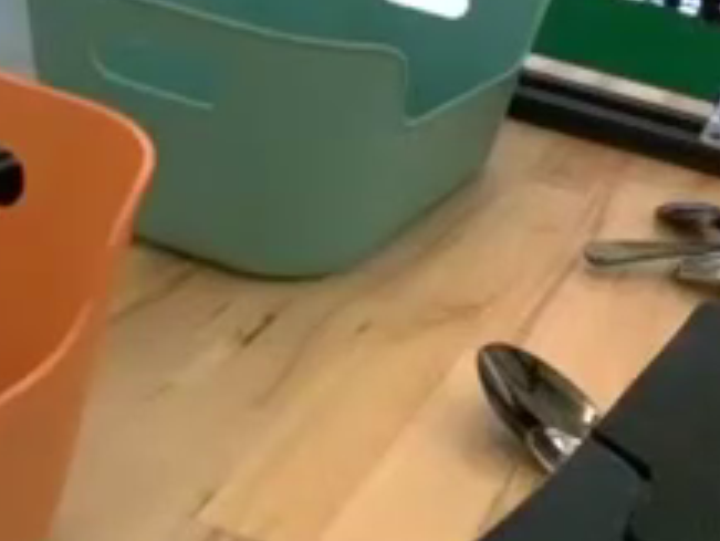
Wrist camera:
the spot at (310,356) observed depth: 18.1 inches
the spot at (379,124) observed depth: 18.8 inches
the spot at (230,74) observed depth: 18.1 inches
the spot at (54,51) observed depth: 19.8 inches
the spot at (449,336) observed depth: 19.1 inches
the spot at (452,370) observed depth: 18.1 inches
